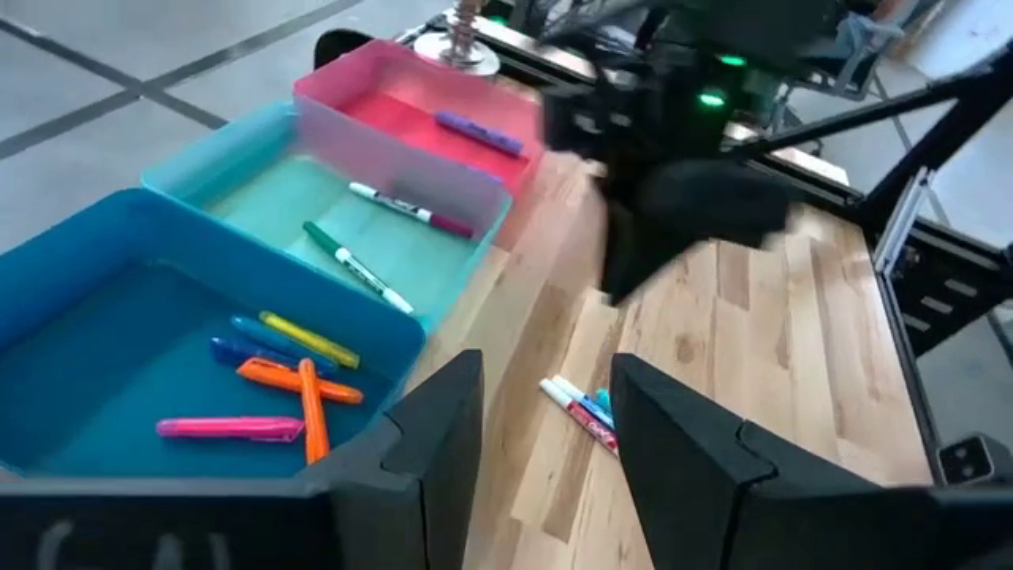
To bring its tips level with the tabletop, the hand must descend 26.7 centimetres.
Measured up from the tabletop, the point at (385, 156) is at 4.3 centimetres.
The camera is 35.5 centimetres above the tabletop.
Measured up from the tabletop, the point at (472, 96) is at 3.9 centimetres.
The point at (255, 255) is 5.6 centimetres above the tabletop.
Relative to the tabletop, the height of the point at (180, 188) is 3.4 centimetres.
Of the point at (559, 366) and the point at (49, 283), the point at (49, 283) is higher.
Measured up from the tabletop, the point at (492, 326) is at 0.0 centimetres.
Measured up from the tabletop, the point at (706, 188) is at 24.2 centimetres.
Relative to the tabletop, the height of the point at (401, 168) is 3.8 centimetres.
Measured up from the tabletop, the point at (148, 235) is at 2.6 centimetres.
